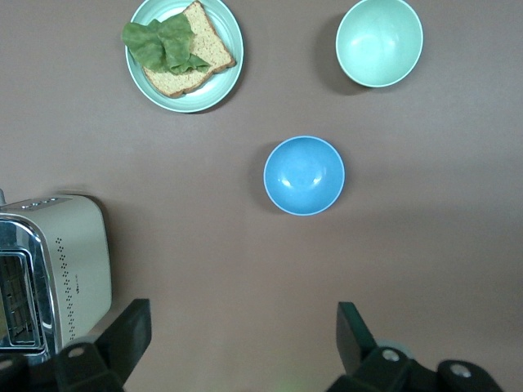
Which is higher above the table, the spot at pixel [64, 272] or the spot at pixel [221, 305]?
the spot at pixel [64, 272]
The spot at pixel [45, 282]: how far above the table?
~17.6 cm
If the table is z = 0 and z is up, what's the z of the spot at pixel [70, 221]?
~10.6 cm
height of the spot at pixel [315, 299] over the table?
~0.0 cm
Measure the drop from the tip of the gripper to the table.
~43.6 cm
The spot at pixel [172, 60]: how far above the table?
~3.8 cm
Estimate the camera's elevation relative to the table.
~58.6 cm
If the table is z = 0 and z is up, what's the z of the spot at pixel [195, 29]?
~2.3 cm
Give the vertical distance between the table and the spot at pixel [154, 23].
~1.6 cm
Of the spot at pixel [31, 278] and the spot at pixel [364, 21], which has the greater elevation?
the spot at pixel [31, 278]
